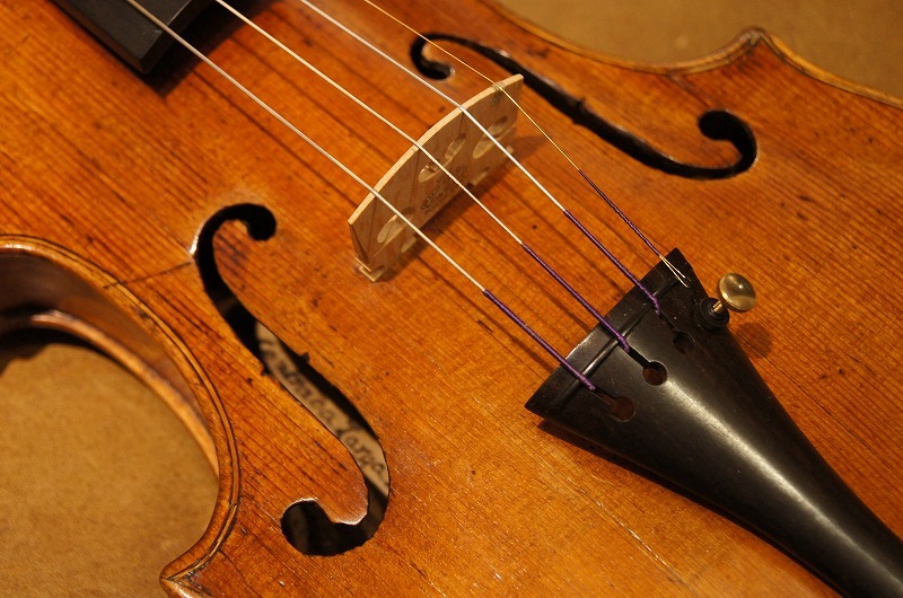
- farther from lens, the f-hole seen at (x=299, y=384) or pixel (x=680, y=311): the f-hole seen at (x=299, y=384)
- camera range to the violin bridge: 21.1 centimetres
- pixel (x=787, y=313) observed depth: 21.3 centimetres
- range to pixel (x=168, y=276): 21.8 centimetres
- the f-hole seen at (x=299, y=384) to the violin bridge seen at (x=429, y=178) straight line: 6.3 centimetres
